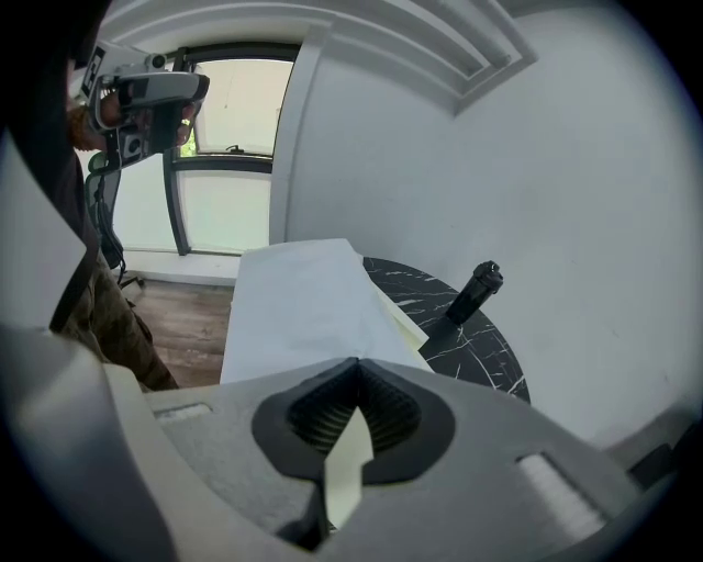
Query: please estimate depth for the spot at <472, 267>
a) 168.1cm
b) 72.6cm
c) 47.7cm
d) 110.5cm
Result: b) 72.6cm
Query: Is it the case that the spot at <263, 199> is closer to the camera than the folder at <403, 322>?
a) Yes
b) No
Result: b) No
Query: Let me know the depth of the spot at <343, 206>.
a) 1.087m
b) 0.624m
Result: a) 1.087m
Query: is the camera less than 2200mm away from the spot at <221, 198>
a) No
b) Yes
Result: b) Yes
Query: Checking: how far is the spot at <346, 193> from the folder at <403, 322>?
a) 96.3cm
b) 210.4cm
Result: a) 96.3cm
